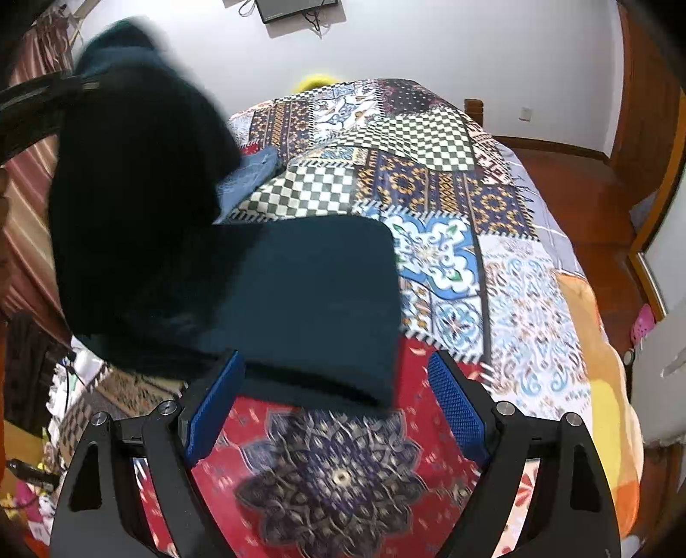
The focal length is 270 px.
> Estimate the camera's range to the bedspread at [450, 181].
404 mm
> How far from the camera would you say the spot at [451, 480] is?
133 mm
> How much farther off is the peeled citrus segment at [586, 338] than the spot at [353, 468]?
not in the image
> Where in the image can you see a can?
not found
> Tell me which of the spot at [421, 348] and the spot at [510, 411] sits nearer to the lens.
the spot at [510, 411]
